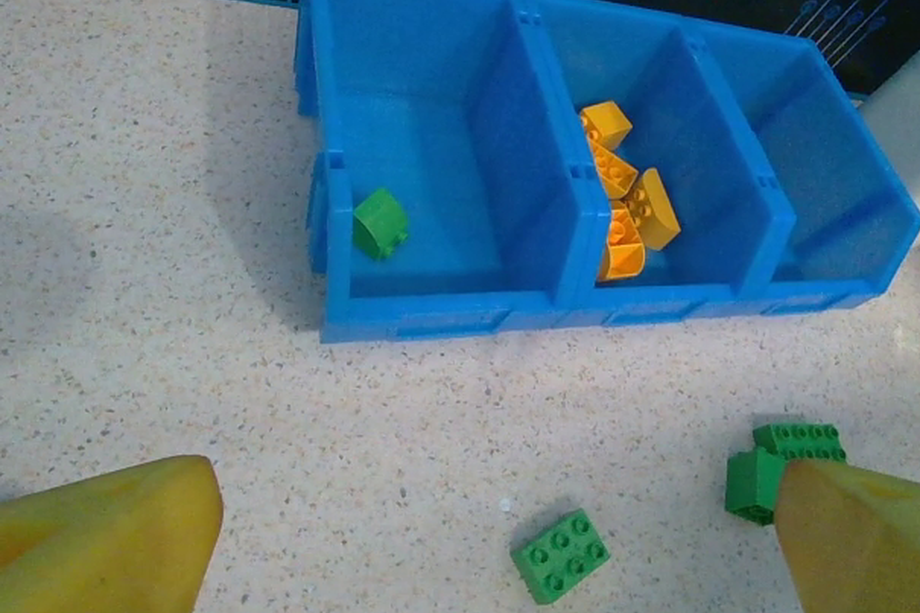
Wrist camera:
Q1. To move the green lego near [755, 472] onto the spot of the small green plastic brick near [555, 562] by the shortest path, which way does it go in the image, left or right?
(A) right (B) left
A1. (B)

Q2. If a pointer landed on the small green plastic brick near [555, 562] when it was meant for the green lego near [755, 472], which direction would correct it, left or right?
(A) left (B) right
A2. (B)

